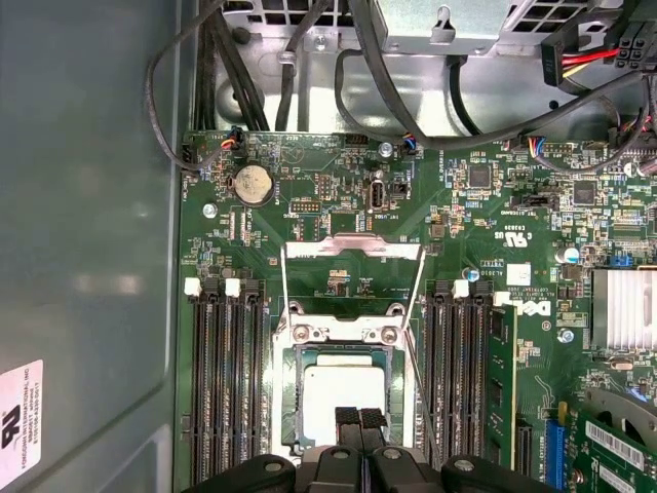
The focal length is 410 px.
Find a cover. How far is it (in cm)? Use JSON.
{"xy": [354, 243], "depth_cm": 21.8}
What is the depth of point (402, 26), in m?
0.14
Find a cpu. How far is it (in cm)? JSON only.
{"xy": [343, 388], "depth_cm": 20.9}
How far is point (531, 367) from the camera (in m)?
0.22
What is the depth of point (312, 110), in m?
0.23
